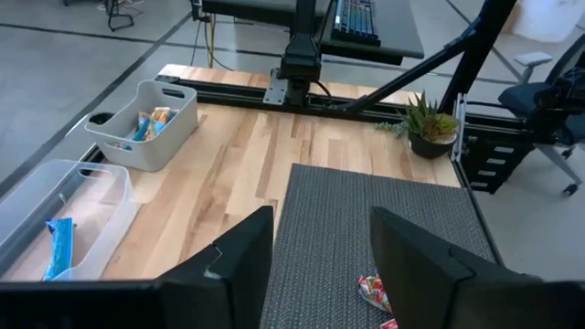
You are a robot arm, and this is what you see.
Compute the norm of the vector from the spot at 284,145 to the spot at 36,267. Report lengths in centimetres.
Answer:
Roughly 45.9 centimetres.
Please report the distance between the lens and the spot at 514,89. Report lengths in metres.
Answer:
About 1.750 metres.
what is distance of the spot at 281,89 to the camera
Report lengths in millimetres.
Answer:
Approximately 774 millimetres.
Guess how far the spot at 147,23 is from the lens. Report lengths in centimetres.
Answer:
321.9 centimetres or so.
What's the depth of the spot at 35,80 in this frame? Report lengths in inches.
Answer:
Approximately 90.0 inches.
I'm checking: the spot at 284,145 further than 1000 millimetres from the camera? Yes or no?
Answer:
No
